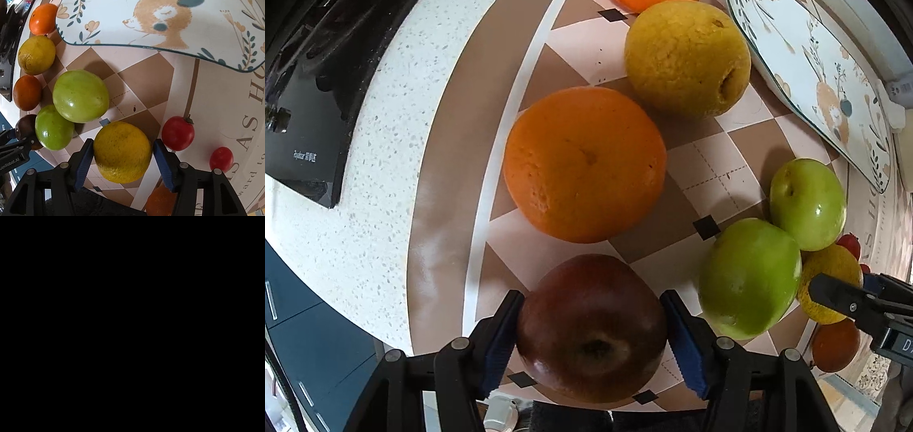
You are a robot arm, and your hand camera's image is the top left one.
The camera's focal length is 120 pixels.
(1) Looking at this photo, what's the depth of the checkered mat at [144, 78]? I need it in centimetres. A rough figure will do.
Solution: Its depth is about 12 centimetres.
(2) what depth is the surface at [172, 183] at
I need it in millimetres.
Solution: The surface at [172, 183] sits about 61 millimetres away.
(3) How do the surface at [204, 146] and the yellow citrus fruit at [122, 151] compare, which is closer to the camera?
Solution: The yellow citrus fruit at [122, 151] is closer to the camera.
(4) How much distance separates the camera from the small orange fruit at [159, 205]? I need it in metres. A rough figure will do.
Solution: About 0.09 metres from the camera.
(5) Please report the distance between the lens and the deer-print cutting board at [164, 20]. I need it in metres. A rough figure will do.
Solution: I'd estimate 0.10 metres.
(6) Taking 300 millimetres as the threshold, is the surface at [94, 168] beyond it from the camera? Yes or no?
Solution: No
